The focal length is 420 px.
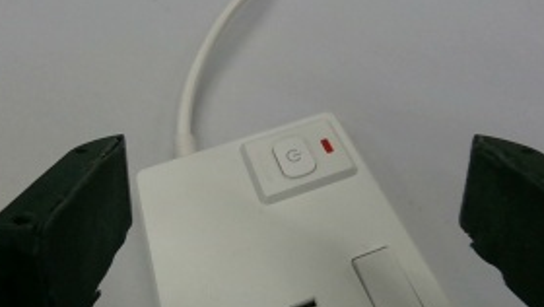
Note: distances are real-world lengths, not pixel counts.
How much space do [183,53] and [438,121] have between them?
141 millimetres

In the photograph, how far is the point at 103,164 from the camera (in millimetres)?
84

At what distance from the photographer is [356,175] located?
15.8 cm

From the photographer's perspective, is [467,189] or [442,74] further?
[442,74]

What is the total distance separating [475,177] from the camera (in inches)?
3.82

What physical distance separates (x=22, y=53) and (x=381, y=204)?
0.225m

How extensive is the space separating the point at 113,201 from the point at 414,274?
95mm

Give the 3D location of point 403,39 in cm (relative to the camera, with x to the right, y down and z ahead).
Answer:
(7.4, -6.4, 23.6)

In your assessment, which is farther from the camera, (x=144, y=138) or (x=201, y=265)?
(x=144, y=138)

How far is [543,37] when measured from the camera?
23.2 centimetres

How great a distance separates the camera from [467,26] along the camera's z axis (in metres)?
0.240

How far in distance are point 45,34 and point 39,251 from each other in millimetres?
236

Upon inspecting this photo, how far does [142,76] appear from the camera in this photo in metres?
0.228

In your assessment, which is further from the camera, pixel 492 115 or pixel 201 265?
pixel 492 115

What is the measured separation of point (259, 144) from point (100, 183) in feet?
0.295

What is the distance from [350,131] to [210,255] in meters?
0.093

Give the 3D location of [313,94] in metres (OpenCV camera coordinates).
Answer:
(0.021, -0.030, 0.215)

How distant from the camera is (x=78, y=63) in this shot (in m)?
0.237

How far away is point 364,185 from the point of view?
0.509ft

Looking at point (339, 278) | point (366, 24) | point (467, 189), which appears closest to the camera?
point (467, 189)

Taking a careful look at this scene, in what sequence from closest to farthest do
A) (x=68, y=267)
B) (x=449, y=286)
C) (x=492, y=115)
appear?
(x=68, y=267) < (x=449, y=286) < (x=492, y=115)

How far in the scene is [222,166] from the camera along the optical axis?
164 mm

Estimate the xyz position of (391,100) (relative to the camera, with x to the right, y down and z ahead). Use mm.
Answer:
(59, -27, 210)
